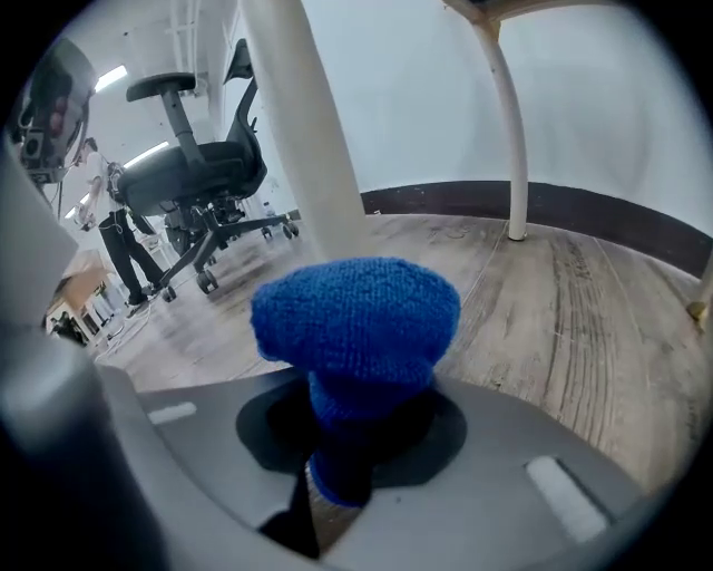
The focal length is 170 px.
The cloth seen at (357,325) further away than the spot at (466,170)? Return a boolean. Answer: false
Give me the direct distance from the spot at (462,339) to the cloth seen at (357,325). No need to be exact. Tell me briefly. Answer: Estimated: 0.12 m.
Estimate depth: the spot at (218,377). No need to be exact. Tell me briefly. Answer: Looks like 0.15 m.
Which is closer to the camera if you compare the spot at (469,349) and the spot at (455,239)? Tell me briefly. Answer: The spot at (469,349), I think.
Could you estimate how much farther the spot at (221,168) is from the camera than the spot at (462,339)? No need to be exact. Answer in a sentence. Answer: That's about 0.34 m.
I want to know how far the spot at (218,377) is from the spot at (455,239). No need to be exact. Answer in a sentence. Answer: That's roughly 0.42 m.
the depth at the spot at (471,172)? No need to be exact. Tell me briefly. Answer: Somewhere near 0.31 m.
